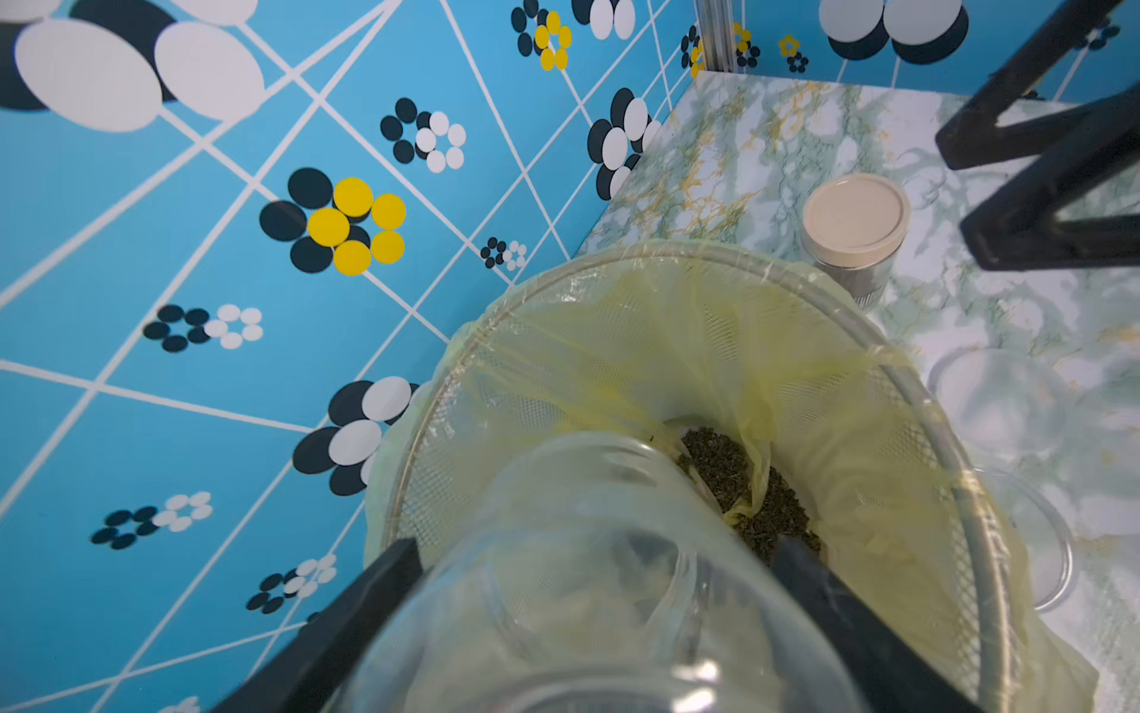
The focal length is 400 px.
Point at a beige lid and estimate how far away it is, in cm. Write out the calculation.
Pixel: (857, 211)
Edge pixels: (857, 174), (857, 267)
Span in pixels = 267 - 174 = 93 px
Real span: about 7.8 cm
Depth = focal length * real span / span in pixels = 400 * 7.8 / 93 = 33.5 cm
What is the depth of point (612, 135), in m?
0.589
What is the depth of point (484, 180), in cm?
46.8
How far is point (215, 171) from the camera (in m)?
0.297
